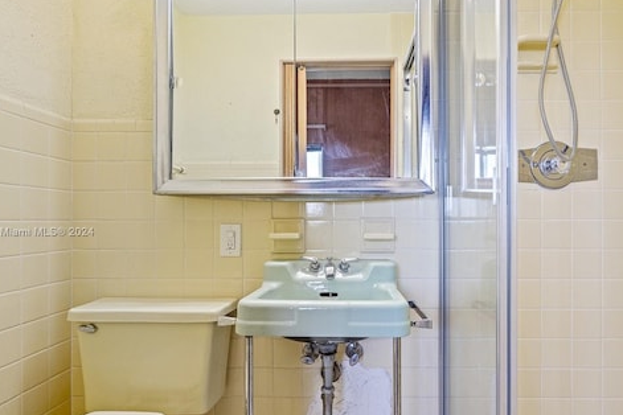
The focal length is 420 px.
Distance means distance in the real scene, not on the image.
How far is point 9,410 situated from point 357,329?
1110 millimetres

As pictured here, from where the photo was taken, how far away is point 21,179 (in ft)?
4.66

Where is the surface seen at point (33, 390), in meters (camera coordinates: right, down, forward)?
(-0.91, 0.61, 1.44)

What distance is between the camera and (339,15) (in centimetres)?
152

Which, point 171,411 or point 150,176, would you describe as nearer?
point 171,411

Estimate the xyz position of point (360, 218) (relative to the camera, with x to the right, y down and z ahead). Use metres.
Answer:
(0.19, 0.04, 1.54)

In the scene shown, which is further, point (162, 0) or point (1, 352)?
point (162, 0)

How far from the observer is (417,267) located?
1.52 m

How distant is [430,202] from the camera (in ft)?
4.99

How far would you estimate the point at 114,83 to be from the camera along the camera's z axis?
1663 millimetres

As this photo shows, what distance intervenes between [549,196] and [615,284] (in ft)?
1.33

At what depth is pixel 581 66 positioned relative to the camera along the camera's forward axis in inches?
58.7

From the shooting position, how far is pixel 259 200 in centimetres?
158

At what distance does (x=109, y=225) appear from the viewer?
163 cm

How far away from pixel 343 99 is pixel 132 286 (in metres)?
1.03

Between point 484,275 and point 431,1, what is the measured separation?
39.8 inches

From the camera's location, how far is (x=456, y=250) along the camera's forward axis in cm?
131

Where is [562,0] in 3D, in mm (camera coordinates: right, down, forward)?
(916, -750, 1499)

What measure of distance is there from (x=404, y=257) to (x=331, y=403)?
57 centimetres

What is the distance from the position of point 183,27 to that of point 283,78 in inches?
16.3

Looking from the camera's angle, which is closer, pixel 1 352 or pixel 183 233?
pixel 1 352
